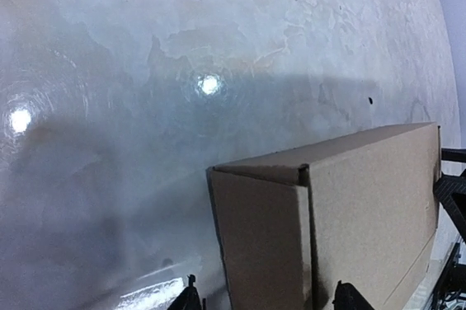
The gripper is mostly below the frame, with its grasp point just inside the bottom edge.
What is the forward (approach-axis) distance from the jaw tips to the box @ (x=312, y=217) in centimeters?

1.2 centimetres.

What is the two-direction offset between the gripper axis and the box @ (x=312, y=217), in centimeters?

1.4 centimetres right, 2.8 centimetres up.

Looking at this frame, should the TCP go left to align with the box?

No.

